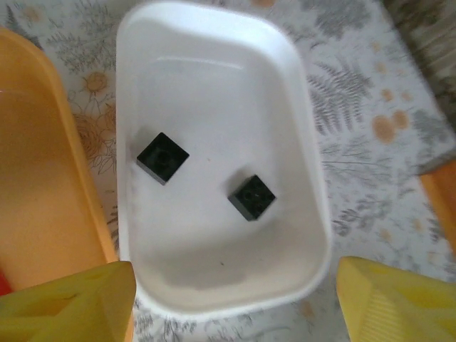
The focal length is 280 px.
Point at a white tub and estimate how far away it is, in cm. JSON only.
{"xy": [308, 107], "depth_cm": 25.0}
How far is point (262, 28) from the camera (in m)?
0.26
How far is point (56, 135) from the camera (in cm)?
22.5
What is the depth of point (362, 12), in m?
0.42
